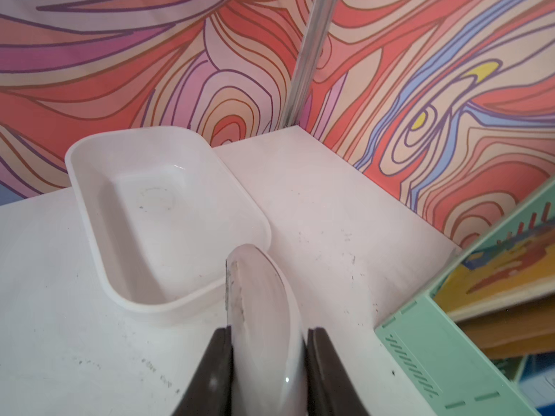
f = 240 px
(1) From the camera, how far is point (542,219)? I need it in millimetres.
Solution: Maybe 301 mm.
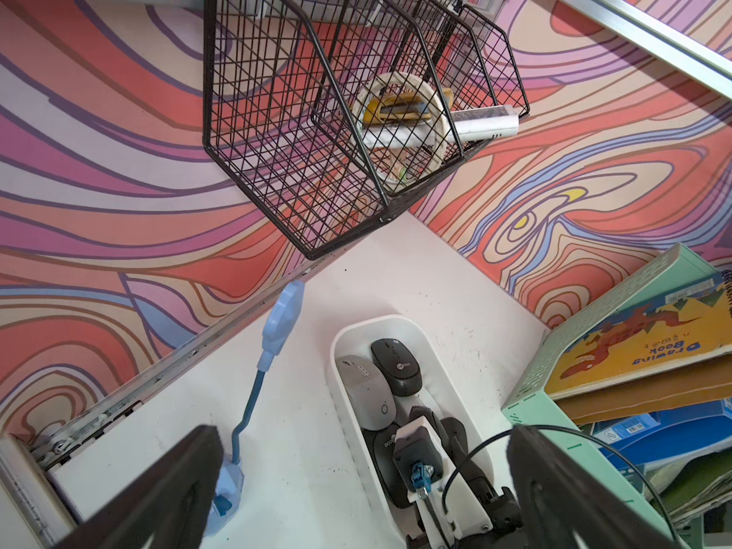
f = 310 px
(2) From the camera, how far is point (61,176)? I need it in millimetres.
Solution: Maybe 201 mm.
